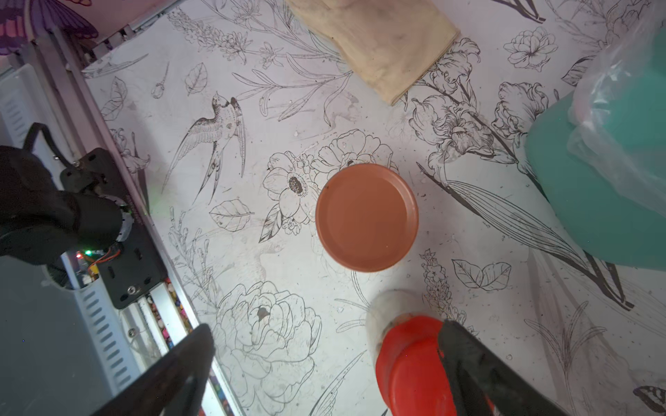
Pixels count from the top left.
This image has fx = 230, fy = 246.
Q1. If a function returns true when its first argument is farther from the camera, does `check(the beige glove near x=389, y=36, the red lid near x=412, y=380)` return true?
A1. Yes.

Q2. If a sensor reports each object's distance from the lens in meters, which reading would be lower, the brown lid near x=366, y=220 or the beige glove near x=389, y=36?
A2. The brown lid.

